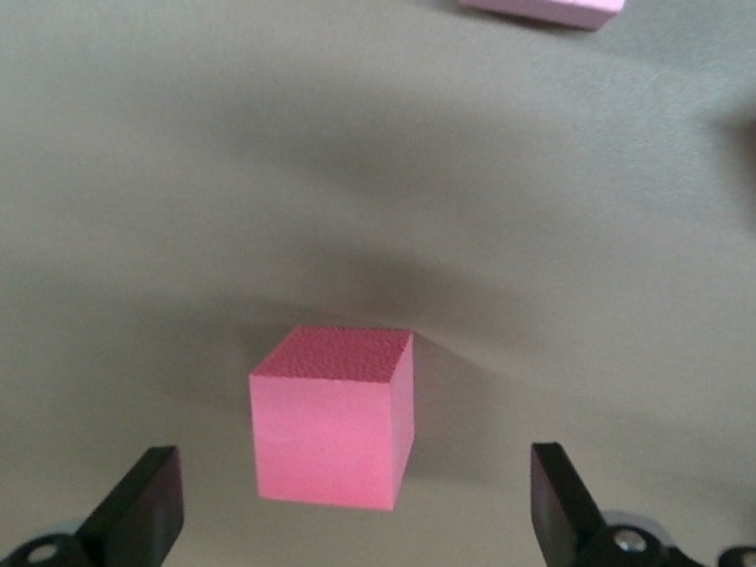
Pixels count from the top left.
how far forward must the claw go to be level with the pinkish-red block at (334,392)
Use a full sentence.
The approach depth from the fingertips to the pinkish-red block at (334,392) is about 3.0 inches.
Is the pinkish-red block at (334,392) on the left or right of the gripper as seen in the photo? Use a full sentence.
Relative to my fingers, the pinkish-red block at (334,392) is on my left.
